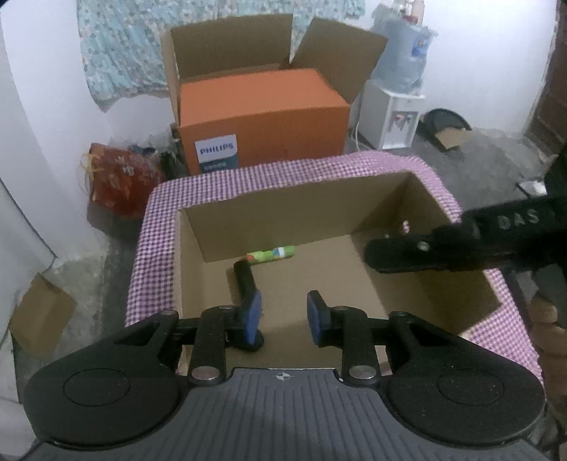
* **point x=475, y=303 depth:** 0.233m
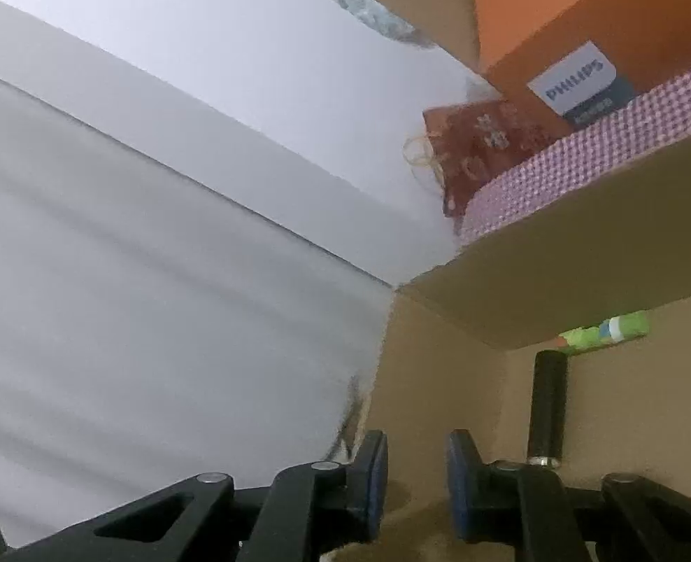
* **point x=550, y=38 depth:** 0.469m
